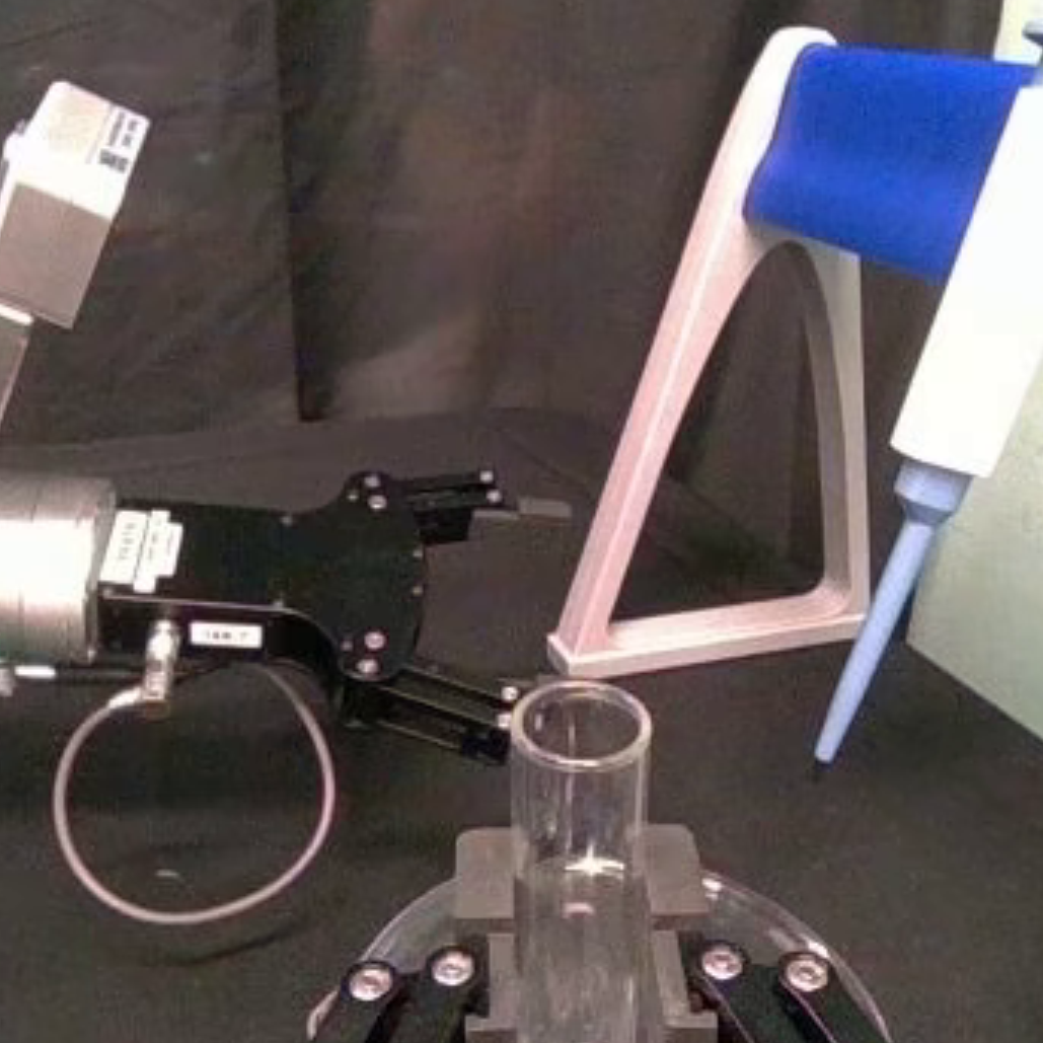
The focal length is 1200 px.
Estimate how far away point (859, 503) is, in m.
0.557
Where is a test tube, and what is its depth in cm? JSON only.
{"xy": [591, 837], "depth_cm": 13.6}
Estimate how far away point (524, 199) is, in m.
0.819
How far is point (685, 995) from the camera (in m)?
0.133
